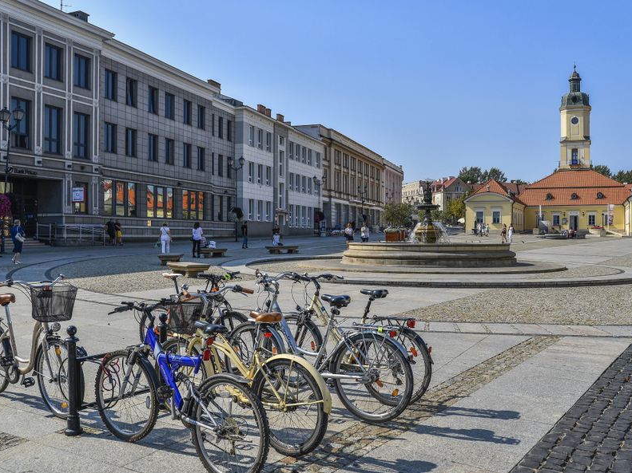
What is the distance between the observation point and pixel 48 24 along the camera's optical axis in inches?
1326

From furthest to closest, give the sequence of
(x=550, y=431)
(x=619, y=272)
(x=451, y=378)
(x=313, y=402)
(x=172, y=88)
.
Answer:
1. (x=172, y=88)
2. (x=619, y=272)
3. (x=451, y=378)
4. (x=550, y=431)
5. (x=313, y=402)

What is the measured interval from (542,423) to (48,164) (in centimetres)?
3372

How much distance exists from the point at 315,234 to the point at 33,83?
41992 mm

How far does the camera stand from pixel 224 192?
5260 cm

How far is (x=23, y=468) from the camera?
397 centimetres

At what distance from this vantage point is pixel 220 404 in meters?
3.75

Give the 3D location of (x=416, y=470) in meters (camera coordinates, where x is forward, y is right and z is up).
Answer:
(3.95, 0.66, -1.54)

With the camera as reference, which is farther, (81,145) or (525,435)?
(81,145)

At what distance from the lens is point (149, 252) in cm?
3073

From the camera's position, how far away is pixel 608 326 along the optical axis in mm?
9807

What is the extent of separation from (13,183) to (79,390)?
107ft

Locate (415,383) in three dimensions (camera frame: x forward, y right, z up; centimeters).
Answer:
(583, 96, -143)

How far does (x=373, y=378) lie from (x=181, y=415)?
163 centimetres

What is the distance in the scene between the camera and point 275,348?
5057 millimetres

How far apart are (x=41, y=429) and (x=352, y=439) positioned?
2428mm

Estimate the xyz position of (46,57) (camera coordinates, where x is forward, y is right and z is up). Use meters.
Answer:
(34.16, -15.09, 10.04)

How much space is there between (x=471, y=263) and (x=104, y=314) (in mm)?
12801

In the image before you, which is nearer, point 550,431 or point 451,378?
point 550,431

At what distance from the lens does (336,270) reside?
1871 cm

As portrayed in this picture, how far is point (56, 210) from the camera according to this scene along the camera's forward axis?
34489 mm

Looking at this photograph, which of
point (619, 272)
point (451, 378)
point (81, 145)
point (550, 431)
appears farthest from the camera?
point (81, 145)

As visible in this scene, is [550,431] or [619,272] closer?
[550,431]
